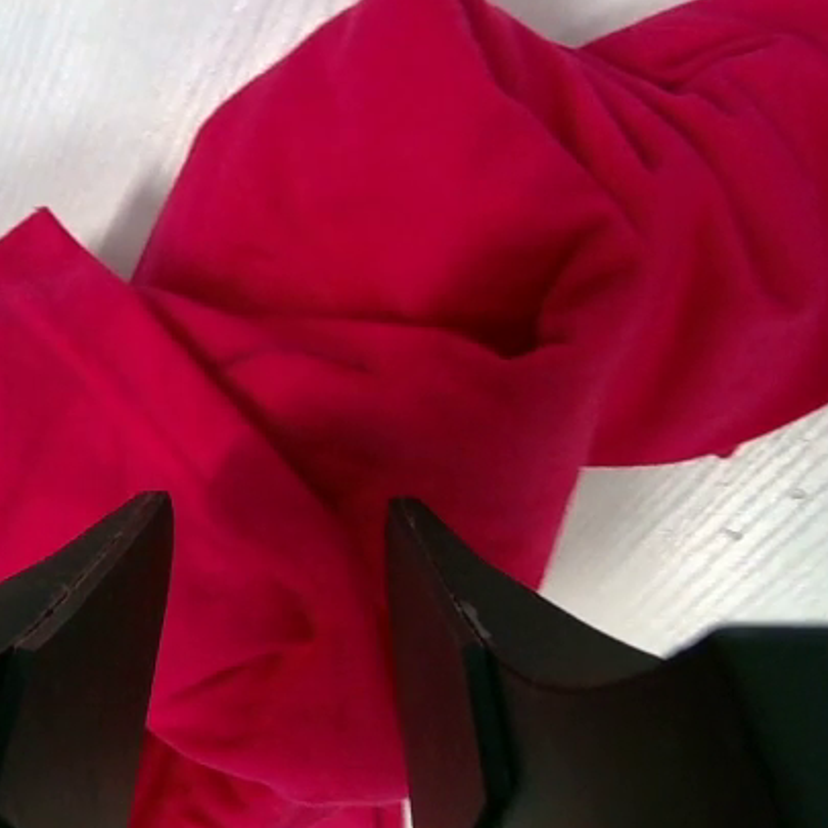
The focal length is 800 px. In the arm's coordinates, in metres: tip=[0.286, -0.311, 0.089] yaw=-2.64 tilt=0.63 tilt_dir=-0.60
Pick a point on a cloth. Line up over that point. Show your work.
Cloth: at (467, 260)
Spot straight below the gripper: (293, 493)
Error right in the picture ~ 0.029 m
Error up in the picture ~ 0.045 m
Picture right, in the arm's axes = (cos(yaw), sin(yaw)) = (cos(-2.64), sin(-2.64)) = (-0.877, -0.481)
Picture up, in the arm's axes = (-sin(yaw), cos(yaw)) = (0.481, -0.877)
Move = error right * picture right + error up * picture up = 0.029 * (-0.877, -0.481) + 0.045 * (0.481, -0.877) = (-0.004, -0.053) m
Target = tip + move = (0.286, -0.311) + (-0.004, -0.053) = (0.282, -0.364) m
Distance to move = sqrt((-0.004)**2 + (-0.053)**2) = 0.053 m
Already lined up (within 0.02 m)? 0.053 >= 0.02, so no
